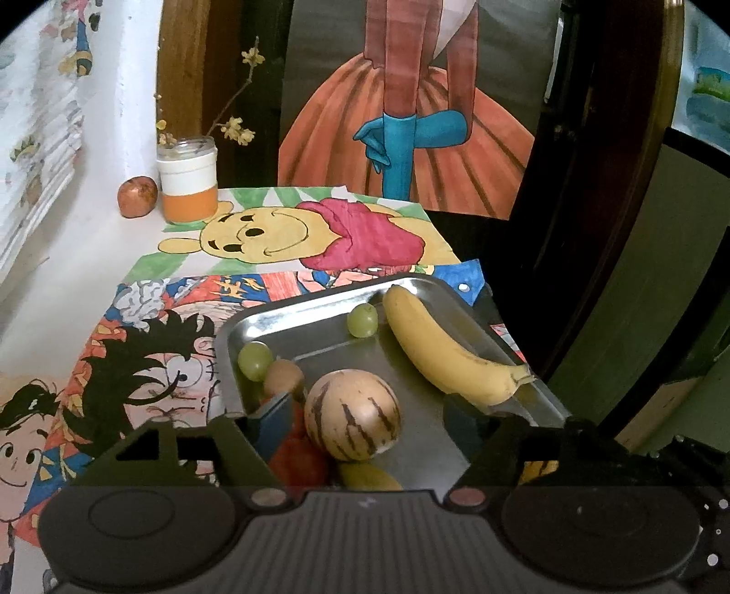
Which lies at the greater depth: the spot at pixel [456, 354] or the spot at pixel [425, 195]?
The spot at pixel [425, 195], by depth.

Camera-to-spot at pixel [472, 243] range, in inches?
Maybe 33.9 inches.

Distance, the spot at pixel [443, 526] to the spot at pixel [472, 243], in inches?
Straight line: 34.8 inches.

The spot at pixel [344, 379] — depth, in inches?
6.6 inches.

